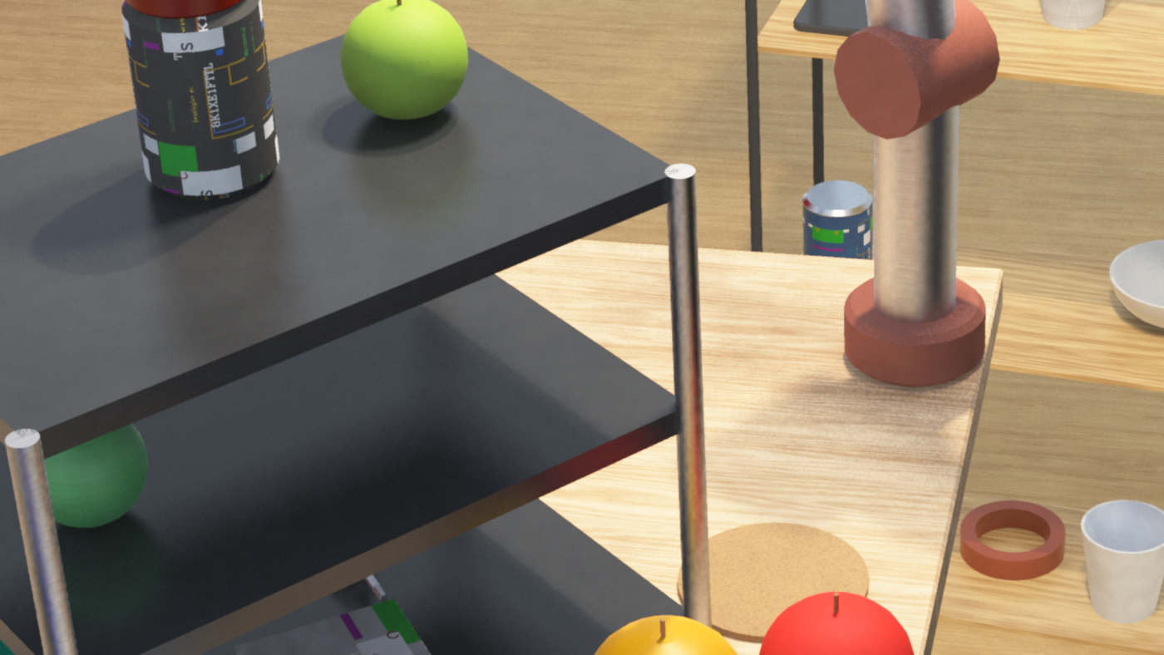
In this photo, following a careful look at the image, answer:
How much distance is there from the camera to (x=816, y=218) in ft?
9.234

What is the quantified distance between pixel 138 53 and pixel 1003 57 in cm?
141.4

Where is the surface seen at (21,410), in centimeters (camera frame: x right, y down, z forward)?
(-23.6, 3.5, 125.9)

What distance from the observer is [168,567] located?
138.1 cm

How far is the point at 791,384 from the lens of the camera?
1753 mm

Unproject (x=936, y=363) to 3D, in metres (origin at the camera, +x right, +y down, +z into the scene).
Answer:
(0.205, 0.021, 1.732)

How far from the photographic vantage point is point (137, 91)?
1.386m

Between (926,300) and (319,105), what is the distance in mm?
422

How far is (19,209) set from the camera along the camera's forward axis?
140.8 centimetres

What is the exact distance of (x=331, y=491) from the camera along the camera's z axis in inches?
56.18

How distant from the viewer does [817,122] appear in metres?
2.968

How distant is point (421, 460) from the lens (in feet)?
4.744

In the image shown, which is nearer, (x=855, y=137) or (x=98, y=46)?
(x=855, y=137)

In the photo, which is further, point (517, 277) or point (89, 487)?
point (517, 277)

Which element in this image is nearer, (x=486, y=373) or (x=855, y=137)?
(x=486, y=373)

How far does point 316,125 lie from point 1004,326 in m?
1.485

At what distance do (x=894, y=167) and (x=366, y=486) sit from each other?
16.35 inches
